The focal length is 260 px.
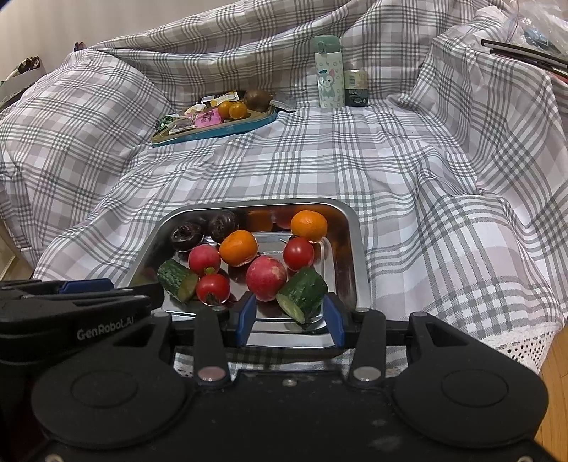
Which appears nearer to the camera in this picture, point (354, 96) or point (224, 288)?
point (224, 288)

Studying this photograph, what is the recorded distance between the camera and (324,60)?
0.499 metres

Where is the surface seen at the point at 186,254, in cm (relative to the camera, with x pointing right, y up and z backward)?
(-13.2, -2.6, -31.6)

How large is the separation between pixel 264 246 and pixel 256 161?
0.579ft

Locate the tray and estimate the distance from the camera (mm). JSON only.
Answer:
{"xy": [355, 256], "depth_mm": 246}

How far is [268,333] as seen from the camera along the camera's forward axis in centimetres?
23.0

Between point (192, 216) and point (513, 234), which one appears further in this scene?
point (192, 216)

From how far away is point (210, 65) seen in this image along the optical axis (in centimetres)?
55.3

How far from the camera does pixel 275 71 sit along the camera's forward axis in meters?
0.608

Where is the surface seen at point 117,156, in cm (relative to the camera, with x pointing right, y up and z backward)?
(-39.5, 17.8, -49.2)

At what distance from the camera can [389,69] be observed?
1.696 ft

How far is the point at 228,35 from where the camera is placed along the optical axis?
0.543 meters

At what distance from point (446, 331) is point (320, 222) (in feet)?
0.725

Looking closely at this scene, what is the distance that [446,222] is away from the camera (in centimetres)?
18.7

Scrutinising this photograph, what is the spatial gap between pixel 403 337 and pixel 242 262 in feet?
0.706

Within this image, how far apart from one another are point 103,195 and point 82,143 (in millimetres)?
132

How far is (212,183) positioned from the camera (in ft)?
1.299

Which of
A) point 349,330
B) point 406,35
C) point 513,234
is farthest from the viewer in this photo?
point 406,35
